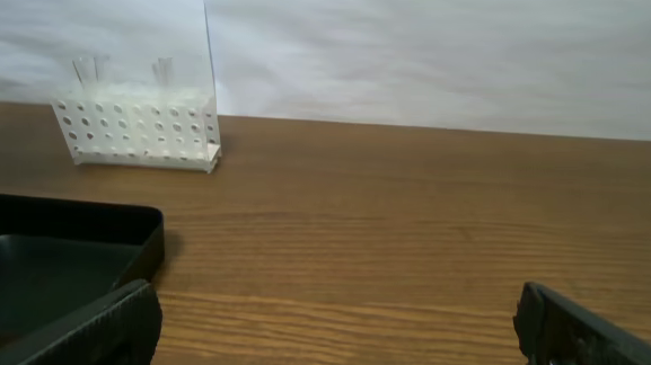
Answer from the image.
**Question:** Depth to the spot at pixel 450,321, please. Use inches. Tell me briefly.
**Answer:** Somewhere near 11.4 inches.

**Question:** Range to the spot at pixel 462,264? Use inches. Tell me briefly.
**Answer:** About 13.7 inches.

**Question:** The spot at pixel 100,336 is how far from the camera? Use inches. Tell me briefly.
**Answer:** Maybe 3.1 inches.

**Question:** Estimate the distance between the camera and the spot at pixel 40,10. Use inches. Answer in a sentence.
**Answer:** That's 22.0 inches.

